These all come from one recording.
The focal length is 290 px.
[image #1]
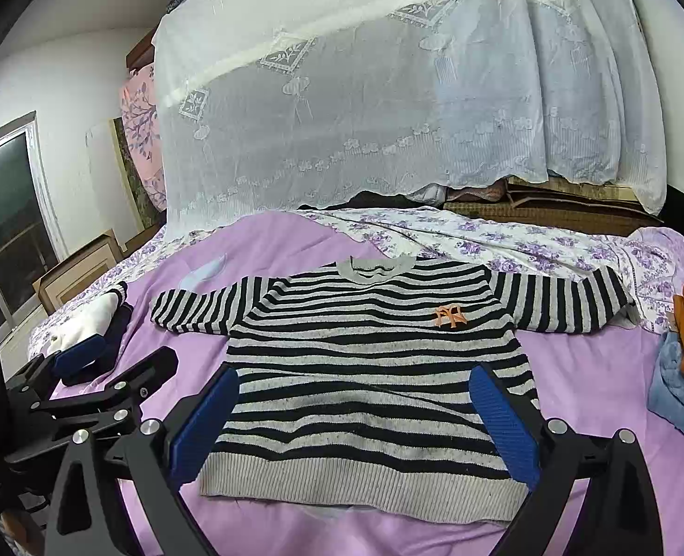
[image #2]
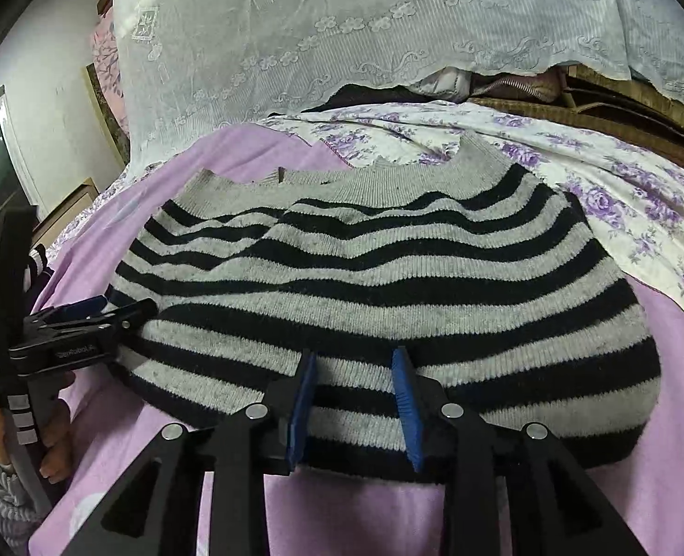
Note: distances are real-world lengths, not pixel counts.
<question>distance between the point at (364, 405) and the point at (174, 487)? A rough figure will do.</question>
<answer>7 cm</answer>
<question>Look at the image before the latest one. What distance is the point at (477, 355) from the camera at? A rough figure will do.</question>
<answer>32 cm</answer>
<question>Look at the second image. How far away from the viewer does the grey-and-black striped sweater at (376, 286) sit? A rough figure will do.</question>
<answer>14 cm</answer>
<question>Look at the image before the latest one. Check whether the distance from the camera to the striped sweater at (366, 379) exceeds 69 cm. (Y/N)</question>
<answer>N</answer>
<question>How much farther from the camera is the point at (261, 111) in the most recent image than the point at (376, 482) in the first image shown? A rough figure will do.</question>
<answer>44 cm</answer>
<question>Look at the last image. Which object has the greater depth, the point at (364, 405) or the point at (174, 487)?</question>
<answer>the point at (364, 405)</answer>
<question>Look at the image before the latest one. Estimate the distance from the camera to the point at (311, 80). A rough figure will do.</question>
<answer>74 cm</answer>
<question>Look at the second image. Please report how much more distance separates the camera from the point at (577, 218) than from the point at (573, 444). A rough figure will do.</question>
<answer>5 cm</answer>
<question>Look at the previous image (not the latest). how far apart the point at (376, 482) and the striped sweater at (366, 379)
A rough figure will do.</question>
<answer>13 cm</answer>
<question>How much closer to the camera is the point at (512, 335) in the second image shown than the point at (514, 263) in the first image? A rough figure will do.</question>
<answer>36 cm</answer>
